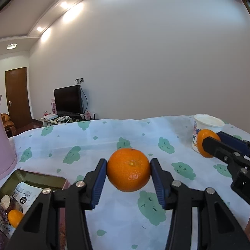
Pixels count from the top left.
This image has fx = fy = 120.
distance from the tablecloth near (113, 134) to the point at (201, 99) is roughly 1097 millimetres
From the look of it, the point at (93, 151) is 305 millimetres from the camera.
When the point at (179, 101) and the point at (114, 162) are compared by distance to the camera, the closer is the point at (114, 162).
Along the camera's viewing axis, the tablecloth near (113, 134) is 343 millimetres out.
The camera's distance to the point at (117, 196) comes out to 175 millimetres.
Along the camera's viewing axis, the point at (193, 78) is 989 millimetres out.
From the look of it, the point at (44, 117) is 1902 millimetres from the camera.
